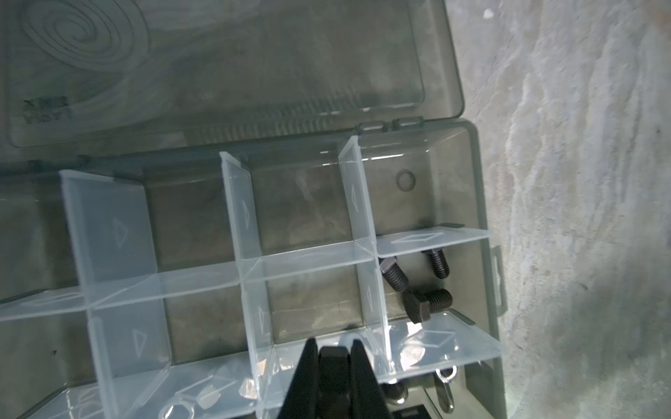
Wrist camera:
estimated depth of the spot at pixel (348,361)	8.1 cm
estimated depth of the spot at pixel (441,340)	15.4 cm
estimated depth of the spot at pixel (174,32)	16.7 cm
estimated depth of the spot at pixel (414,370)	13.2 cm
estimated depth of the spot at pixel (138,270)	14.9 cm
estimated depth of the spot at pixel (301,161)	17.6 cm
